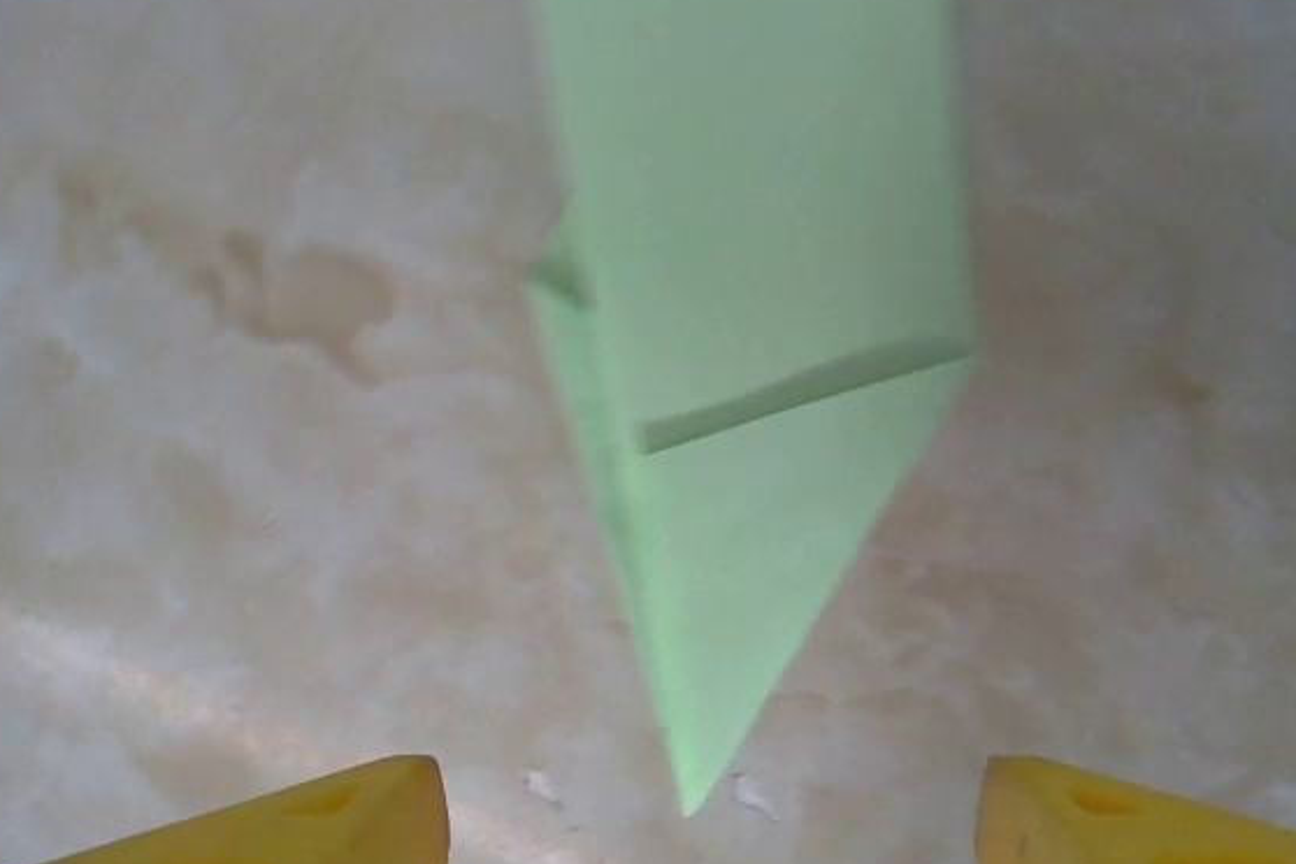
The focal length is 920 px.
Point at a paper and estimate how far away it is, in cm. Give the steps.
Position in the image: (751, 291)
Endpoints: (557, 372), (972, 346)
Span in the image = √((972 - 557)² + (372 - 346)²) = 416 px
Physical span ≈ 10.2 cm
Distance = focal length · physical span / span in the image = 920 · 10.2 / 416 = 22.6 cm
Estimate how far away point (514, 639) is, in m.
0.22
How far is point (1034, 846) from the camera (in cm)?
7.9
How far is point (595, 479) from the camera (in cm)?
21.9
